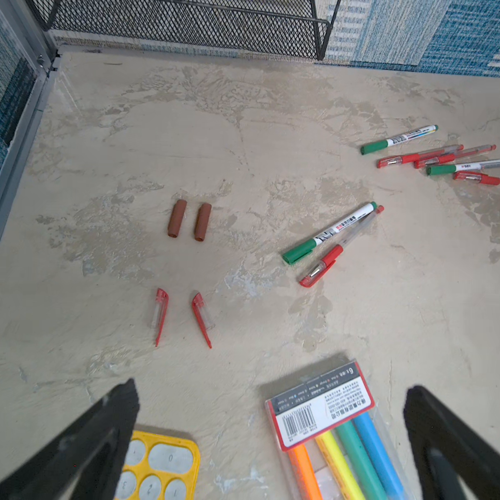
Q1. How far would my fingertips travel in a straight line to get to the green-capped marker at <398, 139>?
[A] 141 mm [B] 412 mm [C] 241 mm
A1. [B] 412 mm

